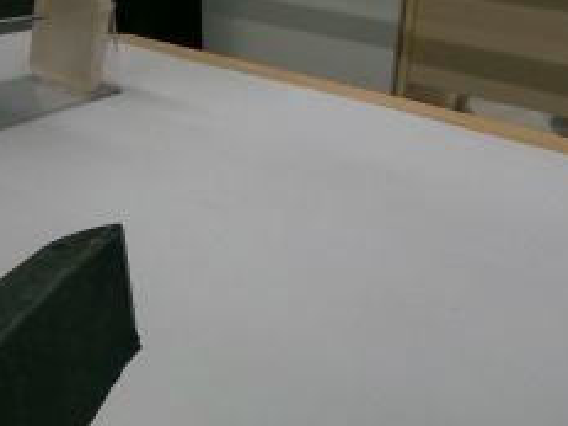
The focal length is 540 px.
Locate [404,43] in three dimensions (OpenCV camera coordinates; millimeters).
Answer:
(349, -490, 1511)

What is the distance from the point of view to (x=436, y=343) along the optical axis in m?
0.218

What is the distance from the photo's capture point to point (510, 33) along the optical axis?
1.341 meters

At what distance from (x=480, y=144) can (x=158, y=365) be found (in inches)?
11.66

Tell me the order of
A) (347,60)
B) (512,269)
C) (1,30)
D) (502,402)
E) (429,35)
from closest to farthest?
(502,402), (512,269), (1,30), (429,35), (347,60)

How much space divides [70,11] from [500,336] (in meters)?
0.414

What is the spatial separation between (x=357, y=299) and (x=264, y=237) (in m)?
0.067

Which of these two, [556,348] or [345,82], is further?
[345,82]

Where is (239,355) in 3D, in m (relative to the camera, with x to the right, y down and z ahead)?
(-0.017, 0.056, 0.213)

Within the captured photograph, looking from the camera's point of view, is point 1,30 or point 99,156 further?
point 1,30

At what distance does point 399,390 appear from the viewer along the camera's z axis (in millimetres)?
196

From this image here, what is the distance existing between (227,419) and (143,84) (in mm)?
382

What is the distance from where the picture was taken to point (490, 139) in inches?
16.08

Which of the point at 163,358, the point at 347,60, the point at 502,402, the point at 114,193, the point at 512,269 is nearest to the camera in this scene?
the point at 502,402

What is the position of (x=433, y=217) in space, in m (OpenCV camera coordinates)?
(0.088, 0.003, 0.305)

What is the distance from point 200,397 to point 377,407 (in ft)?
0.208

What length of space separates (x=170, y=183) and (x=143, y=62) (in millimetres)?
275

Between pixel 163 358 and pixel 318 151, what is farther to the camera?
pixel 318 151

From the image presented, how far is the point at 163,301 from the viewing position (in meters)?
0.241

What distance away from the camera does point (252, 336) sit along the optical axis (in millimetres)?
222

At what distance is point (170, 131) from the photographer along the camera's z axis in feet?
1.339

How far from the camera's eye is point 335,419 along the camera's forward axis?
186mm

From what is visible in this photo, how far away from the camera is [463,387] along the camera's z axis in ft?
0.647
